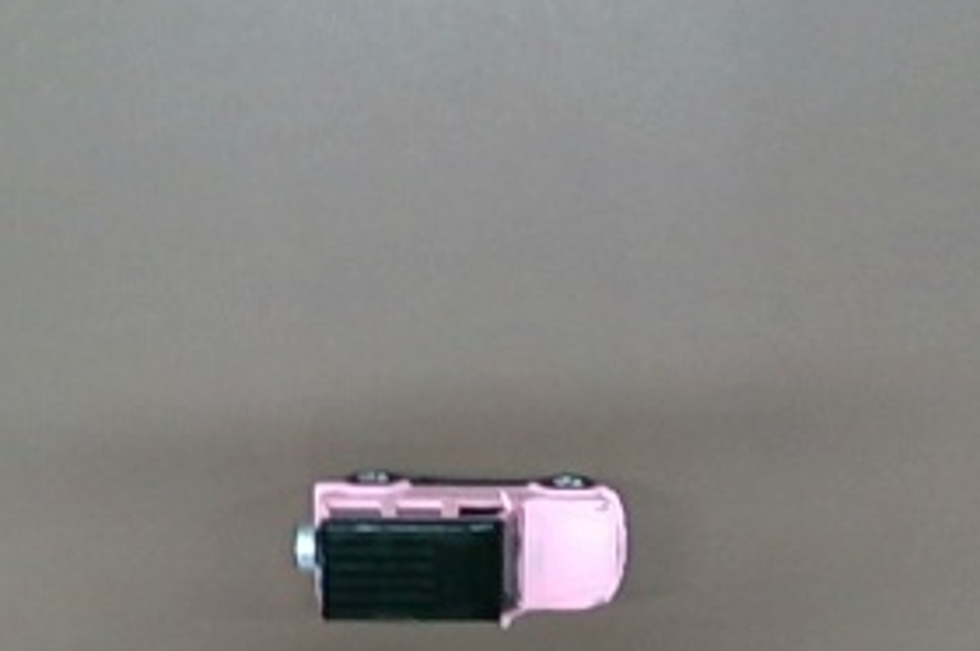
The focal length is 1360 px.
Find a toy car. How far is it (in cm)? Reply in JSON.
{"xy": [400, 544], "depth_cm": 52.0}
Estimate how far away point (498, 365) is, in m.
0.556
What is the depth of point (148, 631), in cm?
58.6
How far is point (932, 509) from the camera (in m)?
0.575
